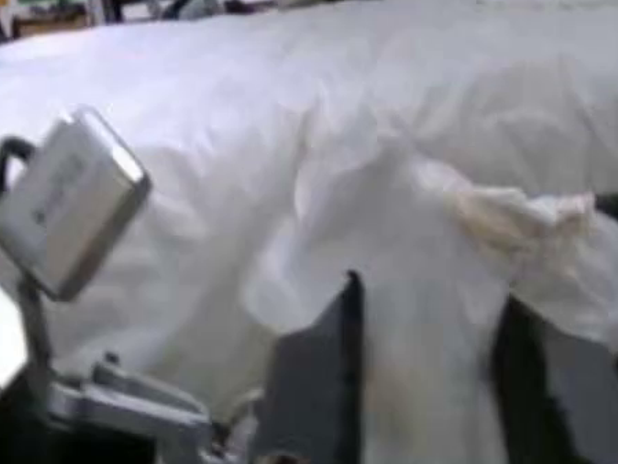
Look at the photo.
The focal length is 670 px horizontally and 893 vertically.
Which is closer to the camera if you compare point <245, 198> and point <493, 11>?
point <245, 198>

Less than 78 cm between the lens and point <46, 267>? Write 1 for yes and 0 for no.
1

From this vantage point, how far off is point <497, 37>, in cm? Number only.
88.2

